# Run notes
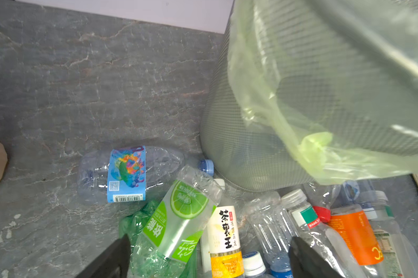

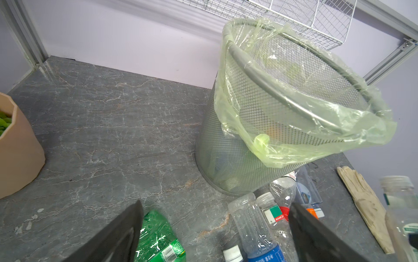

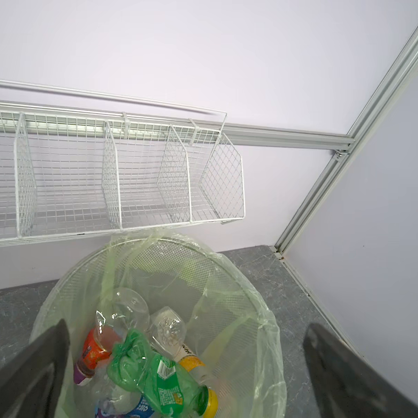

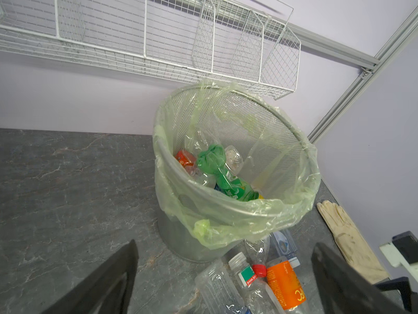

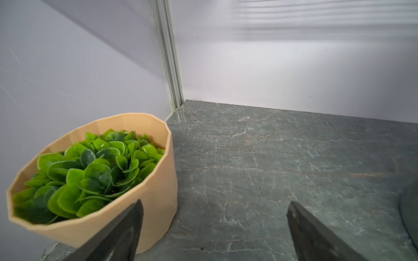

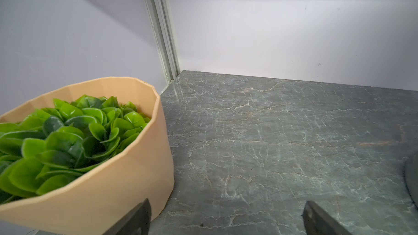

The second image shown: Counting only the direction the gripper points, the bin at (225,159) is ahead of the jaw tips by 0.161 meters.
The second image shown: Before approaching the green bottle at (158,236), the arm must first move 0.090 meters to the left and 0.181 meters down.
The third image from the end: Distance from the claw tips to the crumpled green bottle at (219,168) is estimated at 0.201 meters.
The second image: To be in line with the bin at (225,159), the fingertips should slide 0.030 meters to the right.
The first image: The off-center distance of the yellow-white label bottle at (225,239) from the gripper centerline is 0.030 meters to the right.
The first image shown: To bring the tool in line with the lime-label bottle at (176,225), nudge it left.
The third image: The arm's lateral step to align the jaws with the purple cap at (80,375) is 0.142 meters to the left.
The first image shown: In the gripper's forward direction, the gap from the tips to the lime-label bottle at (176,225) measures 0.085 meters.
